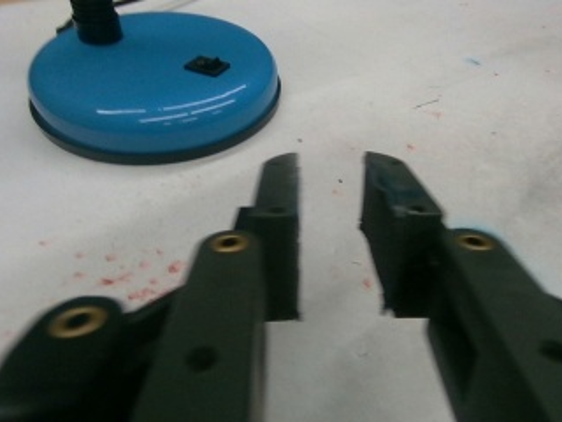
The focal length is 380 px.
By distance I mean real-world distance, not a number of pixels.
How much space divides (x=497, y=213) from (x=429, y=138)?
64 millimetres

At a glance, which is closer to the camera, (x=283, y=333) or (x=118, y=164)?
(x=283, y=333)

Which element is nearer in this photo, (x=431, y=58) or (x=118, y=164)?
(x=118, y=164)

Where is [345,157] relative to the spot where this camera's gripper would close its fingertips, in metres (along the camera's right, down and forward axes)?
(0.022, -0.025, 0.102)

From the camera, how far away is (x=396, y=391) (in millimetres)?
125

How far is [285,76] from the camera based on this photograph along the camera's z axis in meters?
0.268

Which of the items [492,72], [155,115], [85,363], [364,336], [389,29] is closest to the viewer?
[85,363]

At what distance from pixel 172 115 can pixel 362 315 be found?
0.131 metres

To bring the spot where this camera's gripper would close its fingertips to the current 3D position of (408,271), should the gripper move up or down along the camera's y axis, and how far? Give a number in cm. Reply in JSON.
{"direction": "down", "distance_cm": 1.8}

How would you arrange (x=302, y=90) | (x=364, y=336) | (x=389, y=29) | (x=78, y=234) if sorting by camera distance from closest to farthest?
1. (x=364, y=336)
2. (x=78, y=234)
3. (x=302, y=90)
4. (x=389, y=29)

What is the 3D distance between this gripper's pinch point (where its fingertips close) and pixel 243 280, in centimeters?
4.9

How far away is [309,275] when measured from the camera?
157 millimetres

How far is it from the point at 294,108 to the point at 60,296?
162mm

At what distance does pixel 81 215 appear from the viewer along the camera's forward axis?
17.7cm

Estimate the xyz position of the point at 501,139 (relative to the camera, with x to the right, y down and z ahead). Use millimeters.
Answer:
(135, -44, 223)

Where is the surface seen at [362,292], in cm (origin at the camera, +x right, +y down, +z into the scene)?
(3.3, 3.3, 15.1)

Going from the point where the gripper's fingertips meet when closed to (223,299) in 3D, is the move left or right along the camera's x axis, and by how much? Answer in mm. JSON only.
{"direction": "left", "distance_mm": 22}

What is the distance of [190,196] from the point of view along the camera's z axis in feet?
0.612

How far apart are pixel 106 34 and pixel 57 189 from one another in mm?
104

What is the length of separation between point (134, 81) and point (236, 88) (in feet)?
0.175

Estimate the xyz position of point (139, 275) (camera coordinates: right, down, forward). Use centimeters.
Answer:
(-5.6, 2.6, 15.6)

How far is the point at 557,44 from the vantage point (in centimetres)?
32.4

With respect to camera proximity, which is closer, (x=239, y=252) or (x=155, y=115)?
(x=239, y=252)

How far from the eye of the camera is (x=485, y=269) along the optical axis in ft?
0.210

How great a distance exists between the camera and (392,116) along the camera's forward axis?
23.7 cm

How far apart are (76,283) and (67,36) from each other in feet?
0.549

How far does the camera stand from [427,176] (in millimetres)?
199
